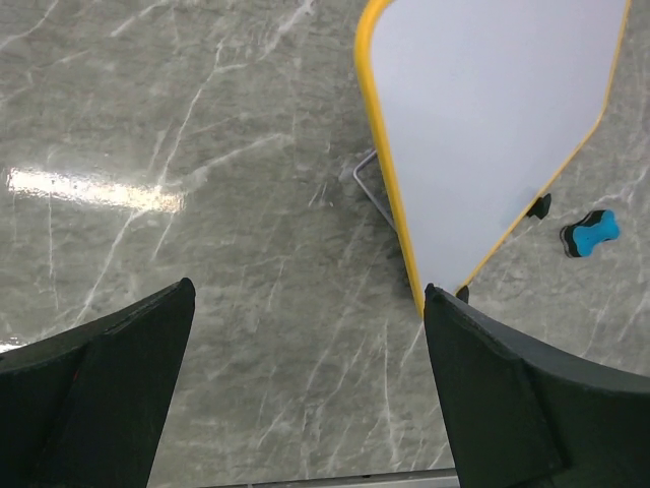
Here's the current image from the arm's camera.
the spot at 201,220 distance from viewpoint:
33.9 cm
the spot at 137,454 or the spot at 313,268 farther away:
the spot at 313,268
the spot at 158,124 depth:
33.0 cm
